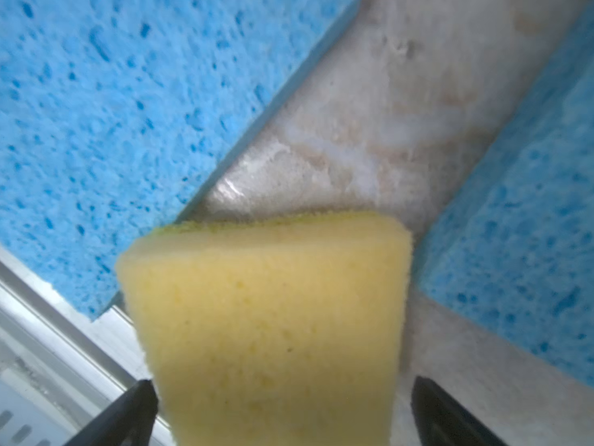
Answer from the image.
In the image from the wrist camera, what shift lines the gripper up on the pale yellow sponge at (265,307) (cm)? Leave out the unit. Count right and down as positive. -> [-0.4, -4.3]
